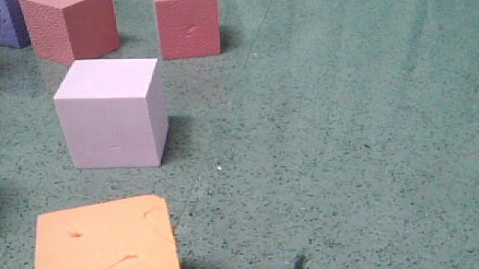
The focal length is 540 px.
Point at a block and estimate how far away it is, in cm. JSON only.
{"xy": [107, 100], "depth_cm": 36.9}
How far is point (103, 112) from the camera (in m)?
0.374
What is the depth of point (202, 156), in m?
0.416
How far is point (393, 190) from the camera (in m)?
0.382
